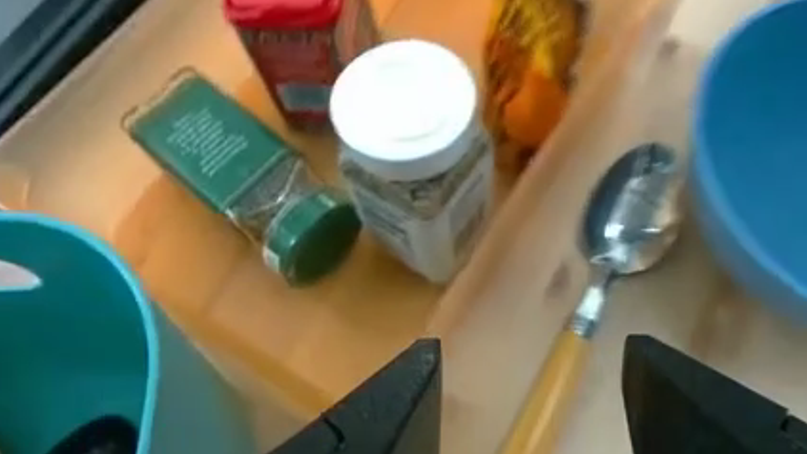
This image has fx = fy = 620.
Should you shift left or right to be lined up with the teal bin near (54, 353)?
[1] left
[2] right

1

